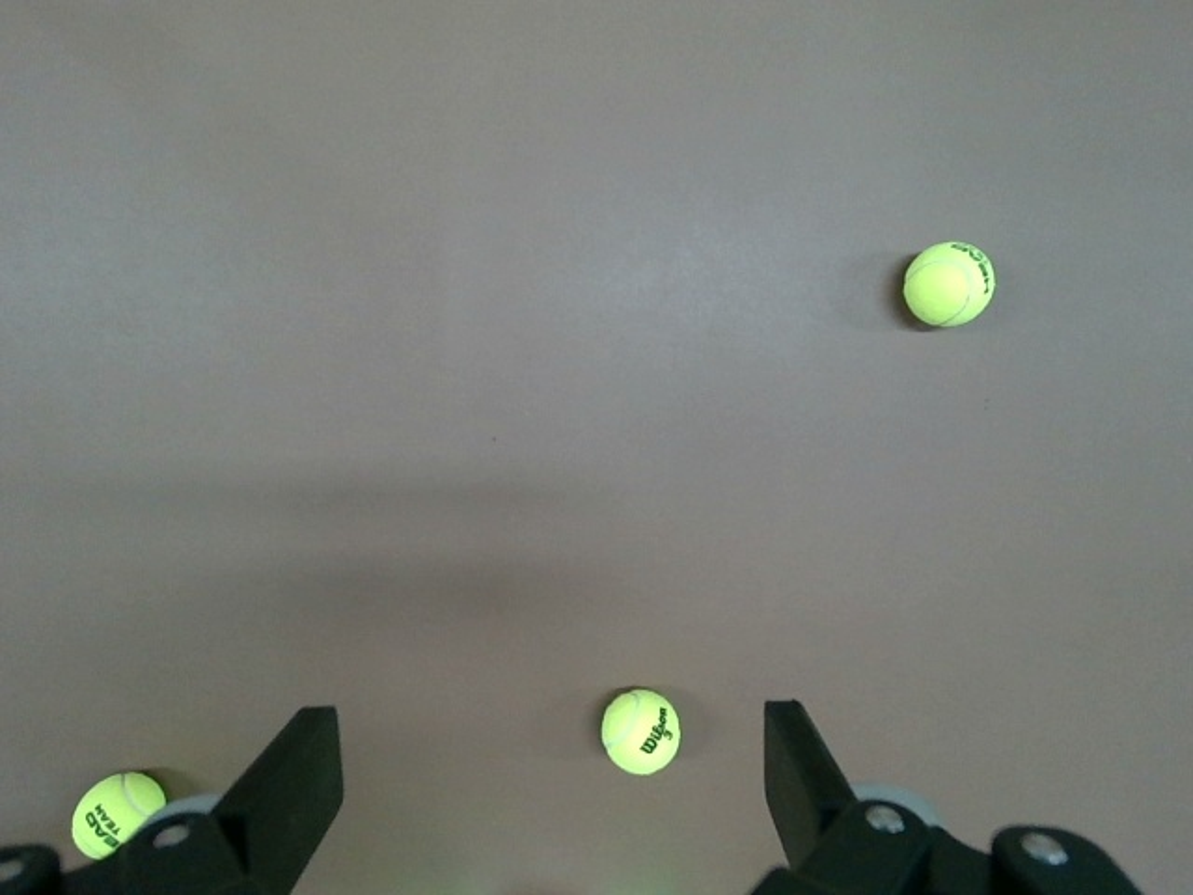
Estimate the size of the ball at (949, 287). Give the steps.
Actual size ≈ 6.4 cm
Endpoints: (949, 243), (949, 325)
Size in pixels = 325 - 243 = 82 px
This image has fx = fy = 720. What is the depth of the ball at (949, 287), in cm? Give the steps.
Distance from the camera = focal length × actual size / size in pixels = 720 × 6.4 / 82 = 56.2 cm
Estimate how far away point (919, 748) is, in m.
0.68
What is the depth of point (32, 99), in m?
0.58
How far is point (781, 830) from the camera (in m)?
0.15
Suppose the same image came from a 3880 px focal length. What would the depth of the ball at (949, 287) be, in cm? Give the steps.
Distance from the camera = focal length × actual size / size in pixels = 3880 × 6.4 / 82 = 302.8 cm
